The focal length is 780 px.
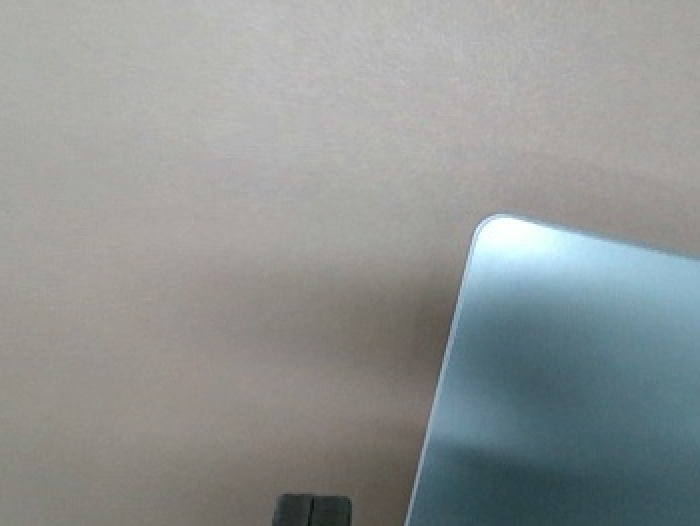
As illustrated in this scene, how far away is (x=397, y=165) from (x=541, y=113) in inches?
2.06

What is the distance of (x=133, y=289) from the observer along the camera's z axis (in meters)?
0.286

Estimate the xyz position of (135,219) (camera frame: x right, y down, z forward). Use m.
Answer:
(-0.078, -0.016, 0.282)

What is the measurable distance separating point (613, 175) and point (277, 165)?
0.383 feet

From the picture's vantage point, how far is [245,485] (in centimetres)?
29.1

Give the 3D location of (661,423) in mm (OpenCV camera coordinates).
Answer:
(107, 55, 266)

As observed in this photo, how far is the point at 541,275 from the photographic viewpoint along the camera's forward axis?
10.41 inches

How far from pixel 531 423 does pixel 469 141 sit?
10.0 centimetres

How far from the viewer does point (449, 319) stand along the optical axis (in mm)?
275

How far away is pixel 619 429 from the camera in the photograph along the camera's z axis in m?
0.267

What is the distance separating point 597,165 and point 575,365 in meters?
0.069

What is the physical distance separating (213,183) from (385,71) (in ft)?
0.238

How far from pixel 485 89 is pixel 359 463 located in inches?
5.56

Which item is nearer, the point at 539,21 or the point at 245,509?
the point at 539,21

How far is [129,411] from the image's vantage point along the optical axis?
292 mm

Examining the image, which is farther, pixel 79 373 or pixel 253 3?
pixel 79 373

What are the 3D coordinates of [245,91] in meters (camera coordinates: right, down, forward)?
(-0.037, -0.061, 0.273)

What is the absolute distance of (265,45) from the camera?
270 mm

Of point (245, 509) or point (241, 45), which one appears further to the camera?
point (245, 509)

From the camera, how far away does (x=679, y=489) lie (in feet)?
0.880

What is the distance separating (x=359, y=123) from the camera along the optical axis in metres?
0.270
